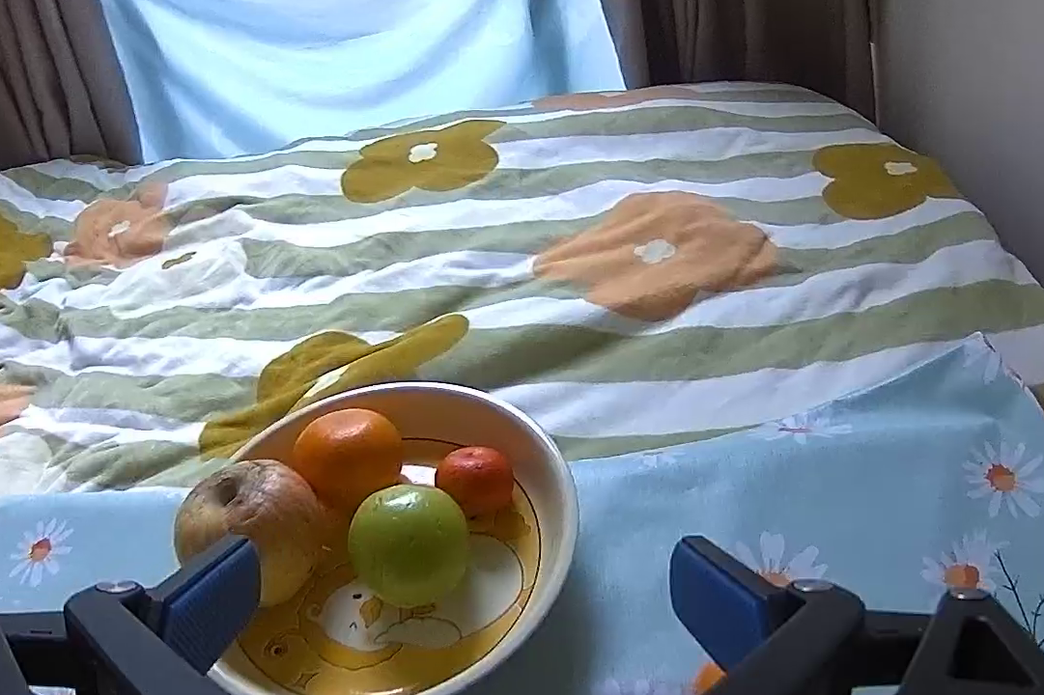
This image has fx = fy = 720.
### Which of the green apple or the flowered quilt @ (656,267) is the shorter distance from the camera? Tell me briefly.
The green apple, by the look of it.

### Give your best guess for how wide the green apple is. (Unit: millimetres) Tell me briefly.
Somewhere near 53mm.

